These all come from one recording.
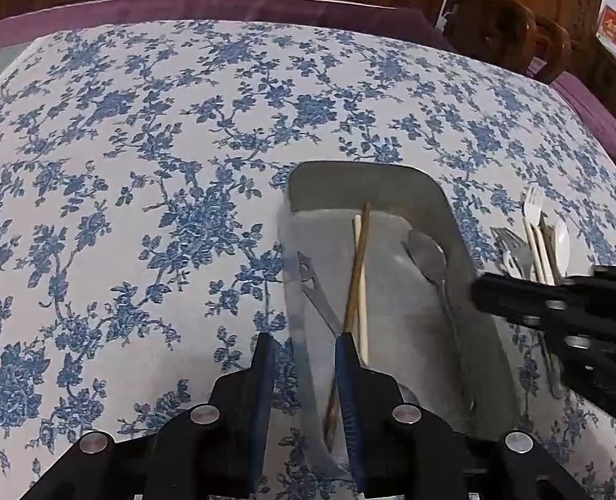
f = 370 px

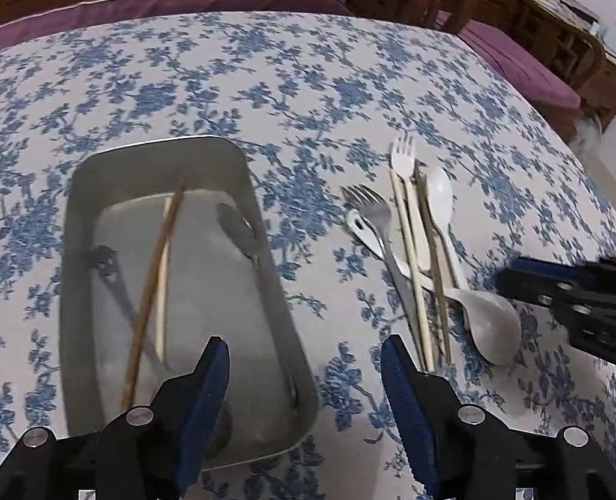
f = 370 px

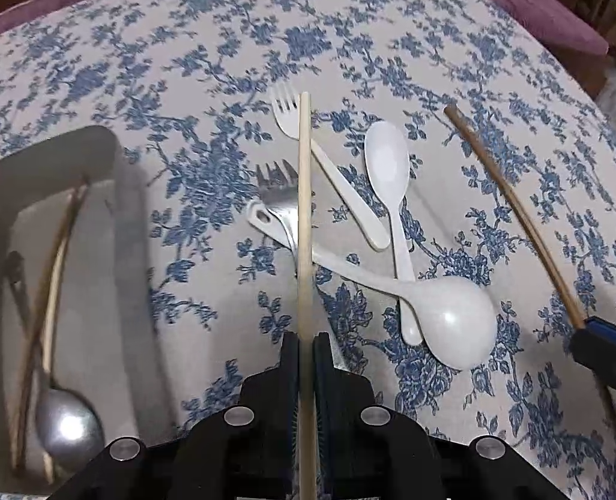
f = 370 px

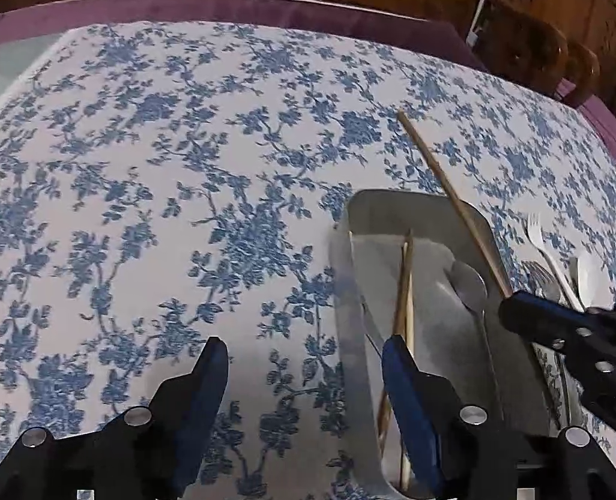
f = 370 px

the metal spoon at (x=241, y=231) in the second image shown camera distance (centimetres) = 27.1
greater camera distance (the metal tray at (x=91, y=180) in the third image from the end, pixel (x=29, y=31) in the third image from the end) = pixel (x=29, y=31) in the third image from the end
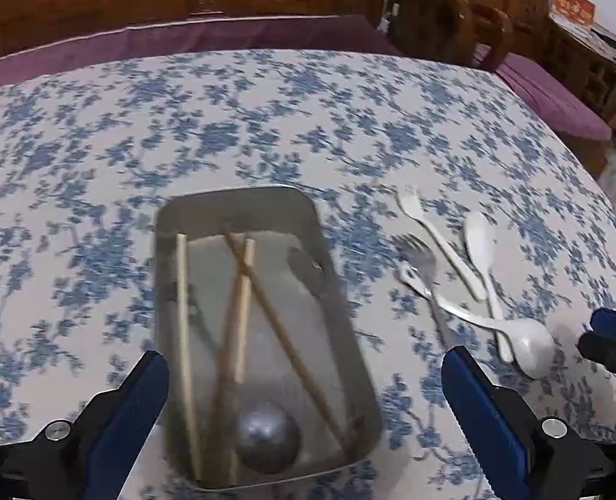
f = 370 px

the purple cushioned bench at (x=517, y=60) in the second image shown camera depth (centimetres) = 94.6
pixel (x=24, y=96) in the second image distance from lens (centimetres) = 33.3
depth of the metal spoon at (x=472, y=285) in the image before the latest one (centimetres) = 28.1
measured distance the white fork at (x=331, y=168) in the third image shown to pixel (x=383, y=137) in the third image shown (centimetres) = 4.3
